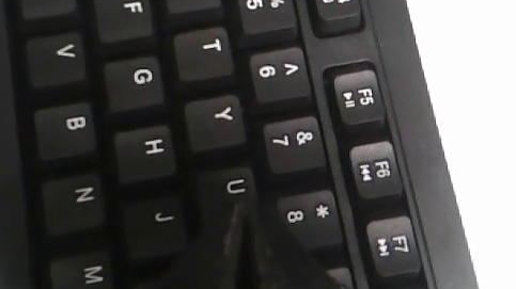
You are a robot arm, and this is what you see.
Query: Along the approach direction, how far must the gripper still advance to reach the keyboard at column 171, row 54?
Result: 4 centimeters
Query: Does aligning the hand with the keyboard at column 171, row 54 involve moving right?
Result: nope
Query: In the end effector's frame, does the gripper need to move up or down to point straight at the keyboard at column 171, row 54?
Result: up
